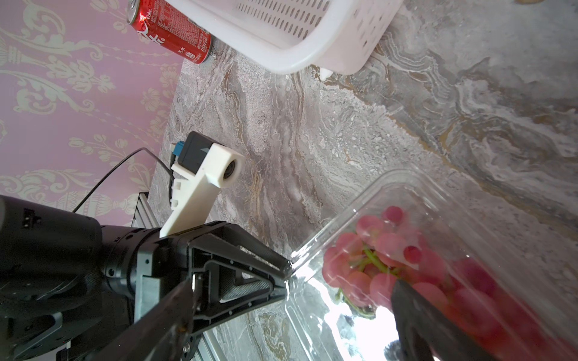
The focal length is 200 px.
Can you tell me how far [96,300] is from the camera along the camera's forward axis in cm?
19.6

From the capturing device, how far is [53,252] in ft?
0.451

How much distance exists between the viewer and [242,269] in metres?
0.155

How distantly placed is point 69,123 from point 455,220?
64.7 centimetres

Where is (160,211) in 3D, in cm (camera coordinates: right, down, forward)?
(-30.0, 7.6, 47.4)

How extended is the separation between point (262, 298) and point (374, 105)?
185 mm

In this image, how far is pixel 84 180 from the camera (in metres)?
0.475

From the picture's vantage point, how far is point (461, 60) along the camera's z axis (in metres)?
0.154

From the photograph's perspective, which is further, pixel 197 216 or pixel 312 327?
pixel 312 327

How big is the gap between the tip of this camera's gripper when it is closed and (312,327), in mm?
158

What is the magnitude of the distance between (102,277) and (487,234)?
305 millimetres

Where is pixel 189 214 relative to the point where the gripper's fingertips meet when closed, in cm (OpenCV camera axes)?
(-8.8, -2.0, 8.2)

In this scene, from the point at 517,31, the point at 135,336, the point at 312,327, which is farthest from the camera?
the point at 312,327

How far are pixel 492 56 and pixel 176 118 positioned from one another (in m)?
0.506

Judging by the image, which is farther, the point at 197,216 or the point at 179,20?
the point at 179,20

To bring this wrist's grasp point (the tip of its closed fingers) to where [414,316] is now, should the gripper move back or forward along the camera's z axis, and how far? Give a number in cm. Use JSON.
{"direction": "back", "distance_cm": 2.2}

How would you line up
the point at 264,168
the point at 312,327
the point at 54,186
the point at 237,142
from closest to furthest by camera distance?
the point at 312,327 < the point at 264,168 < the point at 237,142 < the point at 54,186

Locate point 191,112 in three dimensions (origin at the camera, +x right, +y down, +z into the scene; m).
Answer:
(-0.198, -0.122, 0.411)

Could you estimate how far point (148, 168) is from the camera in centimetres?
56.2

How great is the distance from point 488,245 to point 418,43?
15.6cm

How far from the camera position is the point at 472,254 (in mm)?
143

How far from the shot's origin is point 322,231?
8.48 inches

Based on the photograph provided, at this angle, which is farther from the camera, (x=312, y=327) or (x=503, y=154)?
(x=312, y=327)

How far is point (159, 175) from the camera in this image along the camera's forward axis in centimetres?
49.4

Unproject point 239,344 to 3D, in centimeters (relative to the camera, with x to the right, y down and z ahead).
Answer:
(-6.8, 21.8, 28.2)

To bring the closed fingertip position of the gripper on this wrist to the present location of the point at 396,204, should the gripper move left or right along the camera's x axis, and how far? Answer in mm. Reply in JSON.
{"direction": "right", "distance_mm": 92}

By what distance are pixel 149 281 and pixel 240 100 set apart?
252 mm
